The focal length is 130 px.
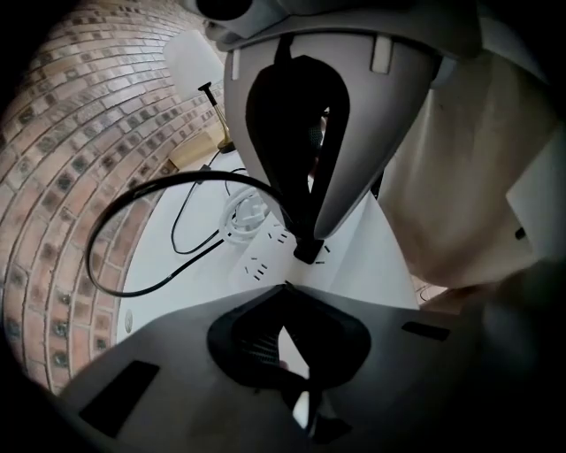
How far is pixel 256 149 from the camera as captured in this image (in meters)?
0.073

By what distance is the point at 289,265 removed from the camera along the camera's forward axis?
11.8cm

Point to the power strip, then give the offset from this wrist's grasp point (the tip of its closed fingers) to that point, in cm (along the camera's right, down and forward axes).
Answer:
(256, 264), offset (-3.4, -1.1, 1.6)

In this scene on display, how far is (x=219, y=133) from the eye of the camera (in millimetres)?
442

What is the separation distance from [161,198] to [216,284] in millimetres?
466

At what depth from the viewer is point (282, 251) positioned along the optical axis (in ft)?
0.421

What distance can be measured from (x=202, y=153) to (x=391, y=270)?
637 millimetres

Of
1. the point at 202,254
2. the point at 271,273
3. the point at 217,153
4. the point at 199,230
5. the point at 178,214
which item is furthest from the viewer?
the point at 217,153

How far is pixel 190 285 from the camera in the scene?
0.541 feet

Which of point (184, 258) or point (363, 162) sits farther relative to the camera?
point (184, 258)

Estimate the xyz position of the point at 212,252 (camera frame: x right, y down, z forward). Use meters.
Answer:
(-0.108, 0.047, 0.186)

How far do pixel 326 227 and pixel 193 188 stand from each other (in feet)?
1.220

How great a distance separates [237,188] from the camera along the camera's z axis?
10.13 inches

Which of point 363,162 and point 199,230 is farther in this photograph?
point 199,230

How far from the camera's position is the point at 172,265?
19.7 centimetres

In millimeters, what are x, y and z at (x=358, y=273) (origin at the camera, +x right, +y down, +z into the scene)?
(76, 54, 121)

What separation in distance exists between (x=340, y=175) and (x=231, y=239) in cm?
14.8

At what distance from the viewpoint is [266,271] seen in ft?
0.396
